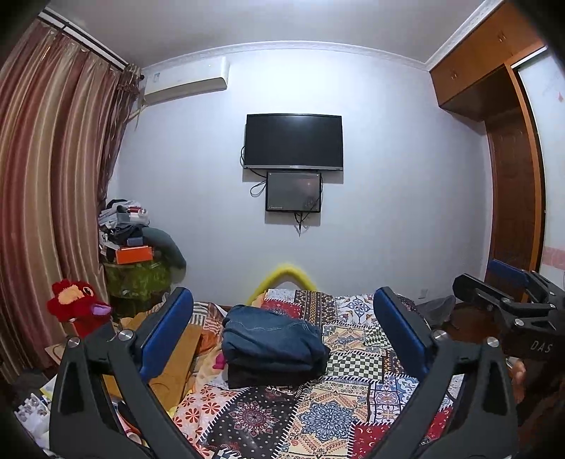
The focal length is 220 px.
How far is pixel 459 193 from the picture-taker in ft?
5.145

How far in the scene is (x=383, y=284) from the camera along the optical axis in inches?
65.84

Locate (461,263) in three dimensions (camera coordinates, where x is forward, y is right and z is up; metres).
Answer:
(1.628, 1.799, -0.347)

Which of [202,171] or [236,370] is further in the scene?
[202,171]

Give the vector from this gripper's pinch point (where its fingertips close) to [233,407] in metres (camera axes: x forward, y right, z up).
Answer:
(0.219, -0.110, -0.361)

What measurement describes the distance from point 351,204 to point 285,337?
1306mm

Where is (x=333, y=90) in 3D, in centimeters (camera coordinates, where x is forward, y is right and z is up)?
(153.6, 41.9, 117.7)

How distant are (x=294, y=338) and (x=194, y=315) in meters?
0.739

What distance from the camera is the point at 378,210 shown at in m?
1.617

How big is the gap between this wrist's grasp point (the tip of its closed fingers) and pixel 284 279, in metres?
1.570

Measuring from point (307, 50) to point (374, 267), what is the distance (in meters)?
2.050

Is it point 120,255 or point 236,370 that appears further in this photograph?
point 120,255

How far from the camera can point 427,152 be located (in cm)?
155.1

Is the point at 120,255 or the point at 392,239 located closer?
the point at 120,255

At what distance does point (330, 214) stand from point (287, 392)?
1350 millimetres

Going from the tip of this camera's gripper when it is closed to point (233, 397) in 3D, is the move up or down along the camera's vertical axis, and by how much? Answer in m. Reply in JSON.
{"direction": "down", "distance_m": 0.363}

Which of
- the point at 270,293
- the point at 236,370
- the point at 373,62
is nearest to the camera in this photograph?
the point at 236,370

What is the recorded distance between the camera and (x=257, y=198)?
163.8cm

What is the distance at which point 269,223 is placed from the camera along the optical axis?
1.652 m

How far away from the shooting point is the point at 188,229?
166.7 cm

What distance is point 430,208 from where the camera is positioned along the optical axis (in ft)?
5.236

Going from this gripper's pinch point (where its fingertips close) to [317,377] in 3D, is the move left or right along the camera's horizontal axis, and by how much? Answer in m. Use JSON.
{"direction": "right", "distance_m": 0.094}

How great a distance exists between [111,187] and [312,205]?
1.891 m

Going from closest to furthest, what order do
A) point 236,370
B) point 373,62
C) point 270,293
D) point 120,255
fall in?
point 236,370, point 270,293, point 120,255, point 373,62

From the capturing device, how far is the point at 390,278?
65.58 inches

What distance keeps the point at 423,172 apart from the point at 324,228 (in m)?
1.033

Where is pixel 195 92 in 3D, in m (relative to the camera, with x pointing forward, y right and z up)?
(1.570, -0.808, 1.243)
